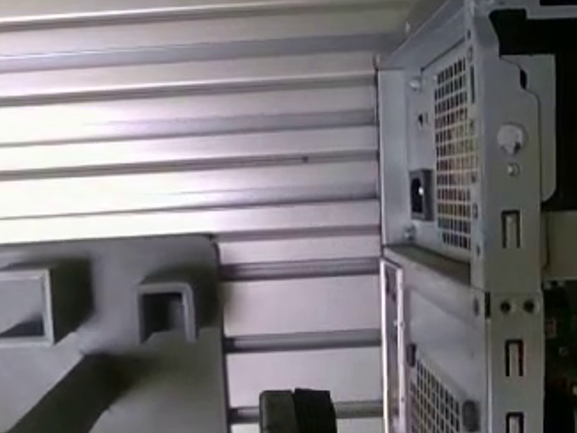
### Compute the depth of the point at (368, 400) in camera coordinates. Use cm. Digits only.
38.3

### Depth estimate for the point at (426, 272), please. Use cm. Digits only.
28.2

### From the viewpoint of this shot, is the point at (412, 169) under 20 cm away?
No

### The point at (114, 283) is how far from the camera (cm)? Digits only.
37.0

### Could you check which is nearer to the camera, the point at (460, 428) or the point at (22, 245)?
point at (460, 428)

